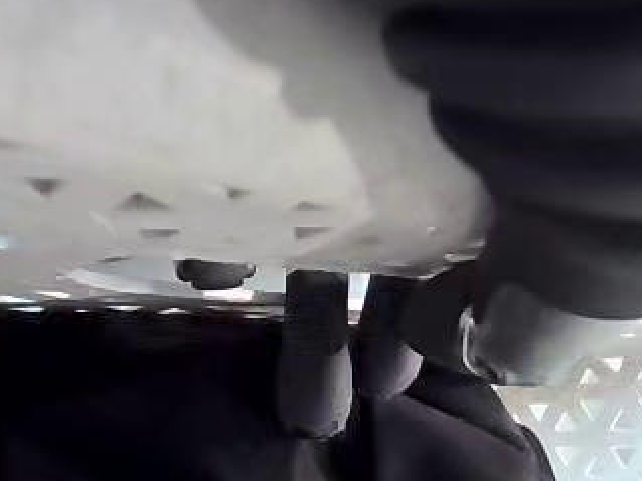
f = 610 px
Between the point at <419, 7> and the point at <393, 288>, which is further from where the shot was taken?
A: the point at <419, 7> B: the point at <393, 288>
B
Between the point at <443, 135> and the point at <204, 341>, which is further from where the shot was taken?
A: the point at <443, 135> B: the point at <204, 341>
B
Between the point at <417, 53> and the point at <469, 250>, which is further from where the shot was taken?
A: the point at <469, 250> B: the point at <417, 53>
A
